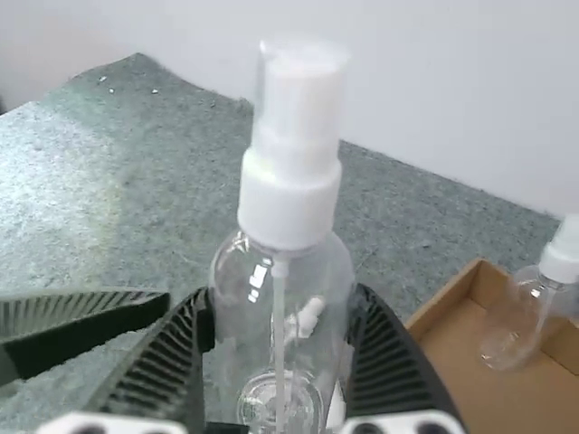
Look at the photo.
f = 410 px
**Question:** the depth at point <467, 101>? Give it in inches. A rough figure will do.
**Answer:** 17 inches

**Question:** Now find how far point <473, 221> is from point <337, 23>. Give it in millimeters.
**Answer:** 266 millimeters

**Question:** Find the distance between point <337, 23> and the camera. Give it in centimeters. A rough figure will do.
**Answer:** 46 centimeters

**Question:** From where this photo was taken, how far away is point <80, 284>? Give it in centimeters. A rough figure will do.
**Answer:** 38 centimeters

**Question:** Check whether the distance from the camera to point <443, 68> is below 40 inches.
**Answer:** Yes

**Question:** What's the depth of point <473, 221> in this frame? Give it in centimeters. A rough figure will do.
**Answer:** 43 centimeters

